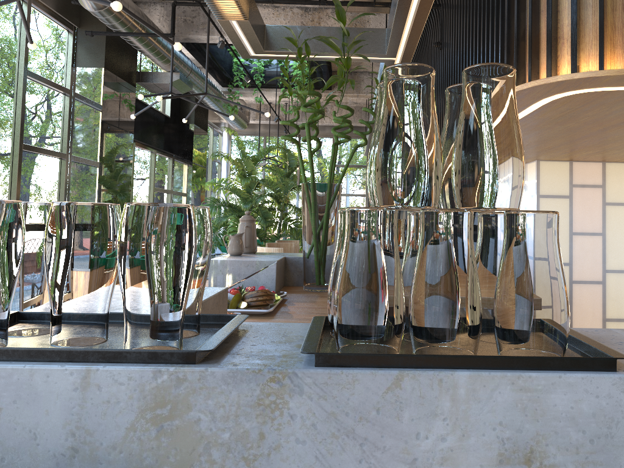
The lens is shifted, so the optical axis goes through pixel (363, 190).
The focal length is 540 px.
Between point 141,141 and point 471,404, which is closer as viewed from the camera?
point 471,404

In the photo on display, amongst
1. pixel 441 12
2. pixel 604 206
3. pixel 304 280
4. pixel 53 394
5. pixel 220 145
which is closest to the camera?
pixel 53 394

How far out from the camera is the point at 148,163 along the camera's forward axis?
9698 mm

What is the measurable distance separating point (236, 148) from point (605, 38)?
13590 mm

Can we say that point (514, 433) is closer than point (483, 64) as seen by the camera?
Yes

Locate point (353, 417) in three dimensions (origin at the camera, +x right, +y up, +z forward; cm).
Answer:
(-1, -29, 68)

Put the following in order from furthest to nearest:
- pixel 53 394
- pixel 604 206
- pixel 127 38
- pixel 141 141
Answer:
pixel 141 141 → pixel 127 38 → pixel 604 206 → pixel 53 394

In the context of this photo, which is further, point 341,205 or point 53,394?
point 341,205

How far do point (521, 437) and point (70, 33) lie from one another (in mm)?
7669

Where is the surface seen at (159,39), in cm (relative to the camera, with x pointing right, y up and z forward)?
(-262, 193, 694)

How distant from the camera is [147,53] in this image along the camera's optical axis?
23.0 feet

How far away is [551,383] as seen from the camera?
692 millimetres

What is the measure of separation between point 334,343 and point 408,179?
28 centimetres

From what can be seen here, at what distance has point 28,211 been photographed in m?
0.82

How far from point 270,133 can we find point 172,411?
14734 mm

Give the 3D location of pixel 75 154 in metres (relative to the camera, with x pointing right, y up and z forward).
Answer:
(-3.65, 0.46, 6.84)

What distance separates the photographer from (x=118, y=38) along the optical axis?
7.31 m

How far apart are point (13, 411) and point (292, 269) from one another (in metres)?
2.13

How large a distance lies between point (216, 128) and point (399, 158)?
14115 millimetres

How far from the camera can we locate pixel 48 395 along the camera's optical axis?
2.22 feet

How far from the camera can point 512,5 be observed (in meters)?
2.78

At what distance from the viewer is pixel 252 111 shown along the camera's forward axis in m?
14.3

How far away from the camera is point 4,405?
2.21 ft
